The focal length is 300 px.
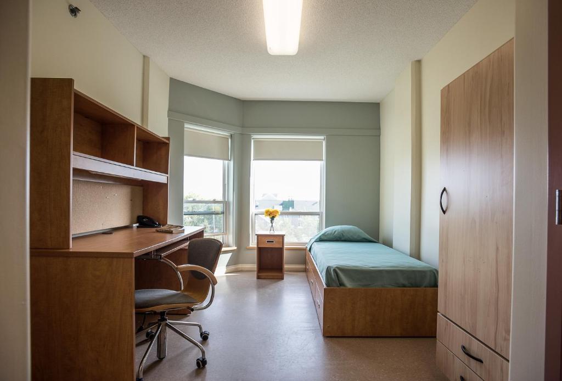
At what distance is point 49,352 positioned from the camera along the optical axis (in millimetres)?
1722

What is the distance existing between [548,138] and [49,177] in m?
2.36

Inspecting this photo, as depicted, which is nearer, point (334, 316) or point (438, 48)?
point (334, 316)

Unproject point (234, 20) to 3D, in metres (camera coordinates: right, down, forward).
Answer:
(-0.44, -1.58, 2.75)

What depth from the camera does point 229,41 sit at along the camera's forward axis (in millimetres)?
3129

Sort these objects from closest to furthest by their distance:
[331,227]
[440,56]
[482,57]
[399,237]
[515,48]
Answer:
[515,48] < [482,57] < [440,56] < [399,237] < [331,227]

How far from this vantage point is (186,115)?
4281 millimetres

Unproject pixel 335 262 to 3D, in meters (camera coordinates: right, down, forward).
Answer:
(0.53, 0.70, 2.86)

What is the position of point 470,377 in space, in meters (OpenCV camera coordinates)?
(0.99, 0.98, 1.54)

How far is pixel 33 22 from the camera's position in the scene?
6.57 ft

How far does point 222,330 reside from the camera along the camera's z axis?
2.72m

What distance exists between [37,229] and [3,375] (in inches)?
41.7

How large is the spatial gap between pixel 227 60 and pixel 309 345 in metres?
3.19

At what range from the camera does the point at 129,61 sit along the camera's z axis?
3.21m

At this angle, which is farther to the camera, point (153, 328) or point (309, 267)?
point (309, 267)

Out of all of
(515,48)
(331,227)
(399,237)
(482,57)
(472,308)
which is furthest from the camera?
(331,227)

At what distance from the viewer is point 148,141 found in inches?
137

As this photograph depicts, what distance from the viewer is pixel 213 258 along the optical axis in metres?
2.32

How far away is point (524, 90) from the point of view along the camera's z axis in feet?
3.34

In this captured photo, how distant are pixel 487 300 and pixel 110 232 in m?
2.92

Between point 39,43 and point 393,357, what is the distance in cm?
344

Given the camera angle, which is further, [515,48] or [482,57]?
[482,57]

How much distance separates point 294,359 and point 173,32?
3.18 m
